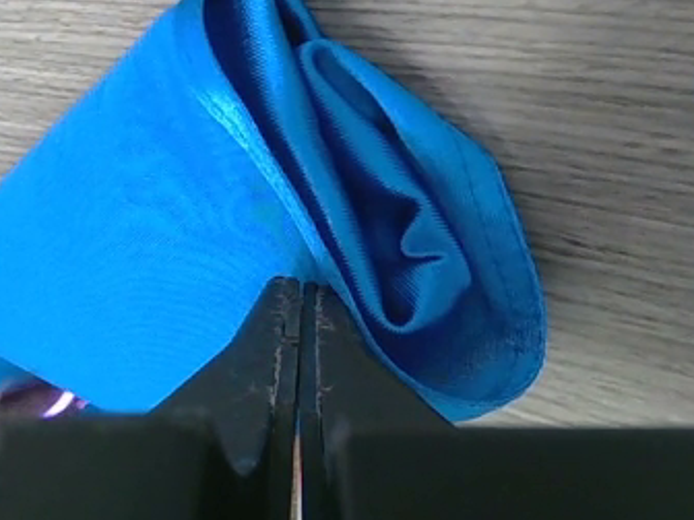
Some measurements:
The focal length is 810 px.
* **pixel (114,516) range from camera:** 3.3 centimeters
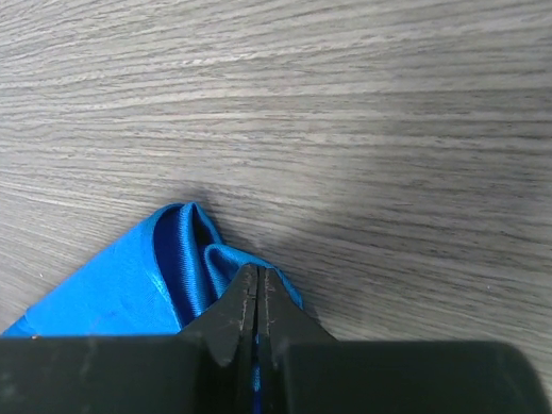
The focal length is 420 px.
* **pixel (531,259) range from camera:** 10.2 centimeters
